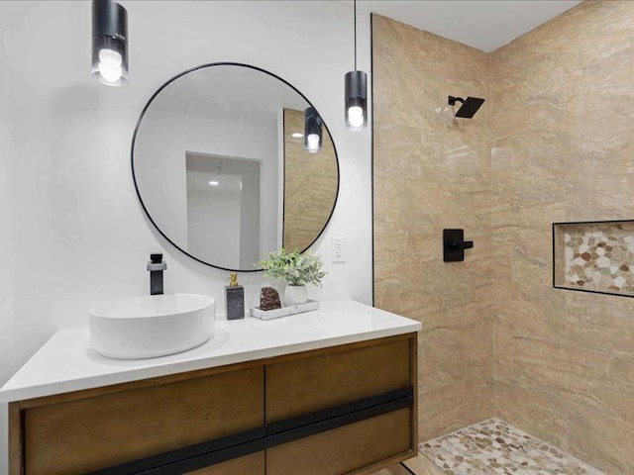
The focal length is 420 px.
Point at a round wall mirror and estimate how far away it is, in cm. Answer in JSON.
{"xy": [235, 165], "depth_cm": 168.3}
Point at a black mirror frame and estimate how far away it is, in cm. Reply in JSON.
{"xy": [134, 142], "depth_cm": 150.9}
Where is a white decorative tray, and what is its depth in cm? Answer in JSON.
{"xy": [283, 311], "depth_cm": 161.4}
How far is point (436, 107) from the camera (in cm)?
216.2
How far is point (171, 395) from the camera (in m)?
1.165
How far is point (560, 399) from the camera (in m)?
2.012
